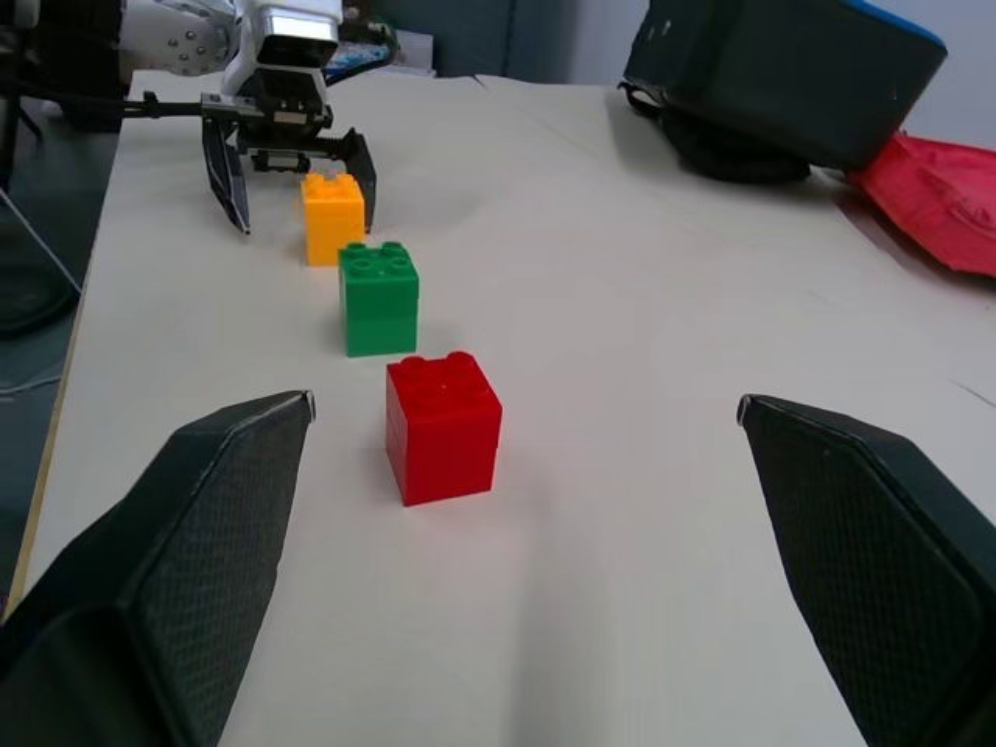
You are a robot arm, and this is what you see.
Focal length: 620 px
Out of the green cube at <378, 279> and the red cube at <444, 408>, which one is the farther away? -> the green cube
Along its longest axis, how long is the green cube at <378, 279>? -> 1.8 inches
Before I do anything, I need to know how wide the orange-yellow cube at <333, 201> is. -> 1.2 inches
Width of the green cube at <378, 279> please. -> 1.3 inches
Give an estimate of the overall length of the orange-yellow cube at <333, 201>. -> 1.8 inches
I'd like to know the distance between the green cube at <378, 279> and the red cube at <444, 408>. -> 3.5 inches
